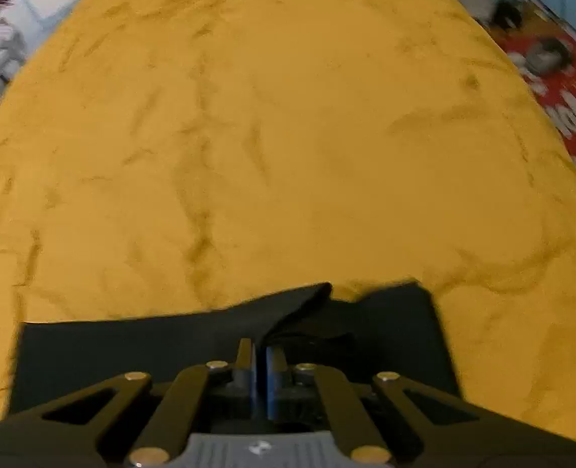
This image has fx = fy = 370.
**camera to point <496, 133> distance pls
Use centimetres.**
The distance between the lens and point <496, 133> is 33.0 centimetres.

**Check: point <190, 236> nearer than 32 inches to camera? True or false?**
True.

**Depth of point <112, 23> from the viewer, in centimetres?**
From where the picture was taken, point <112, 23> is about 102.7 centimetres away.

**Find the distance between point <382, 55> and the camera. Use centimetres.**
The estimated depth of point <382, 55> from the camera is 45.1 centimetres.

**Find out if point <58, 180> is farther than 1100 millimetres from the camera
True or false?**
False.

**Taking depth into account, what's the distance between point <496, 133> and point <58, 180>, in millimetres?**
distance from point <496, 133> to point <58, 180> is roughly 704 millimetres

